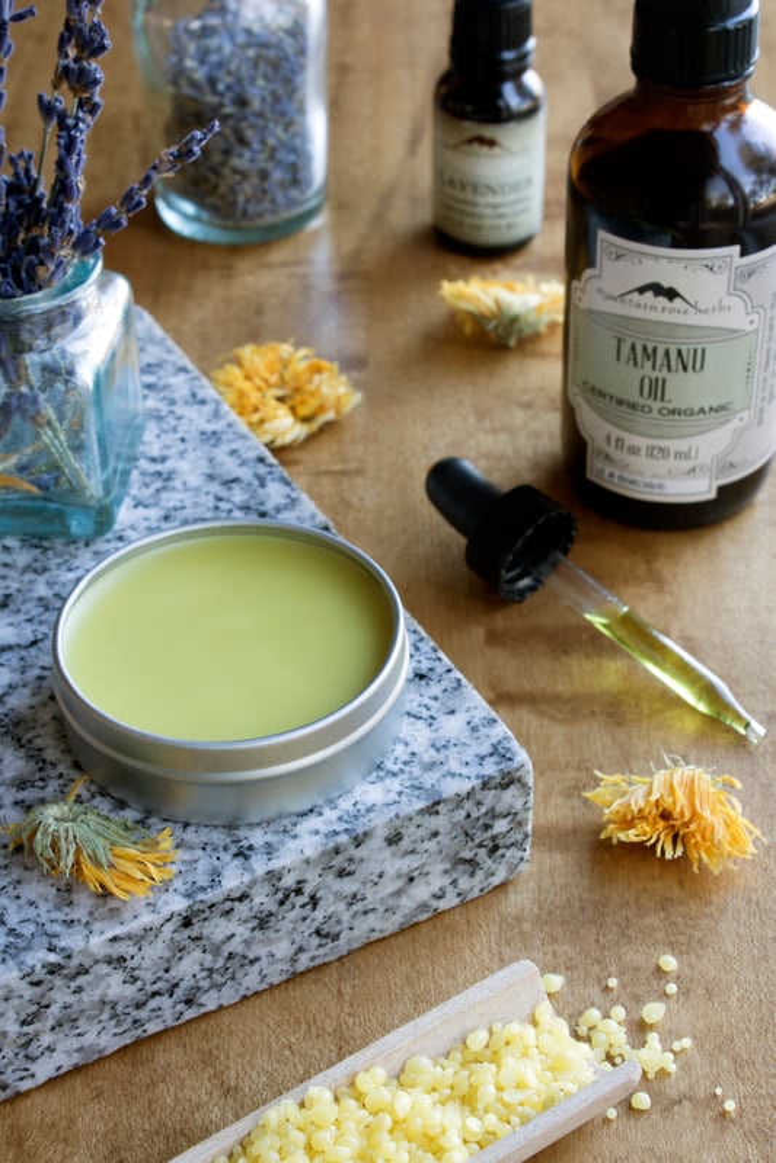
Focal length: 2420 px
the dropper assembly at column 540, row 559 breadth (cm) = 2
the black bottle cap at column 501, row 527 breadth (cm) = 2
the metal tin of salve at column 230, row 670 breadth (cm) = 7
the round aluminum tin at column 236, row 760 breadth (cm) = 6
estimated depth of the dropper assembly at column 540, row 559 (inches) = 22
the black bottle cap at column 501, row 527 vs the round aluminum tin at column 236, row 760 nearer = round aluminum tin
